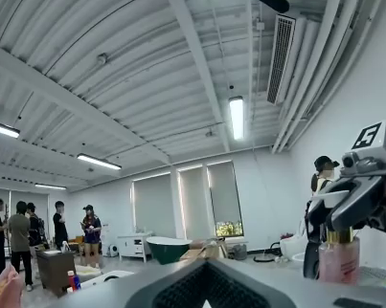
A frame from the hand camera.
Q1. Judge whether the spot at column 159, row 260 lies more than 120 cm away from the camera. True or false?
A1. true

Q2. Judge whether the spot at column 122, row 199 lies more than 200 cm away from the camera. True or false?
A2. true

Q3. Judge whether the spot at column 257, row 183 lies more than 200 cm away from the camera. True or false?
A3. true

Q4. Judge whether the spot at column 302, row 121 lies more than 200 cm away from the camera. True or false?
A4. true

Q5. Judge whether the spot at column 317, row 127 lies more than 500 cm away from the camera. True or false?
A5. false

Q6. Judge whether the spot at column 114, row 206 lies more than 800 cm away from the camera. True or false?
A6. false

